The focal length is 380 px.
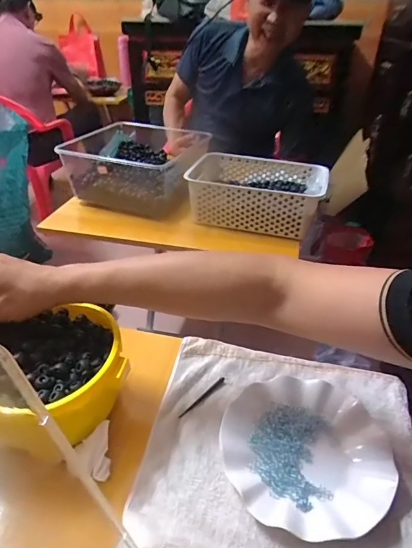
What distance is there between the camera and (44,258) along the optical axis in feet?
5.213

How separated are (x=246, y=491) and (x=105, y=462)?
0.504 ft

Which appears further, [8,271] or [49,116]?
[49,116]

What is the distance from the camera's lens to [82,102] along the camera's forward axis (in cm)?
189.2

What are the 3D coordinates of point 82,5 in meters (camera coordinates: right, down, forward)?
(-0.718, -1.567, 2.217)

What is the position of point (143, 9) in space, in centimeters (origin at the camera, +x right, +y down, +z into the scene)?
(-28.3, -120.1, 172.8)

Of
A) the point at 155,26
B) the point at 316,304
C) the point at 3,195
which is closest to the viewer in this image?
the point at 316,304

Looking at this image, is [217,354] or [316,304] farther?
[217,354]

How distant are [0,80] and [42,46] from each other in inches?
9.30

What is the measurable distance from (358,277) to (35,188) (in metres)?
1.726

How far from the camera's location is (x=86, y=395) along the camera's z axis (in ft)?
1.300

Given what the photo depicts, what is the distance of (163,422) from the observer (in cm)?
46.0

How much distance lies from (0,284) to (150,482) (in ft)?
0.871

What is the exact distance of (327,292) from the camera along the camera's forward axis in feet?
1.107

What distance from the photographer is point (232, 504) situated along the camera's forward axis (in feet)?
1.279

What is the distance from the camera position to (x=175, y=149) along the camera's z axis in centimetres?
130.4

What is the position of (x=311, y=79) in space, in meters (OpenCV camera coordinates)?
(0.431, -0.794, 1.565)

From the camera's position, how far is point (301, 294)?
1.168 ft

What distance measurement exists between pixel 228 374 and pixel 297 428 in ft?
0.387

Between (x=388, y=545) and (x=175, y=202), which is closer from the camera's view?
(x=388, y=545)

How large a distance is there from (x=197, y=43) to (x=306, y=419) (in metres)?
1.210

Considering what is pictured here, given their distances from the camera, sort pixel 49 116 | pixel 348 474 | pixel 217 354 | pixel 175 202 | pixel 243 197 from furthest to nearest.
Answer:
pixel 49 116 → pixel 175 202 → pixel 243 197 → pixel 217 354 → pixel 348 474

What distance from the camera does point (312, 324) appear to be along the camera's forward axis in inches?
14.00
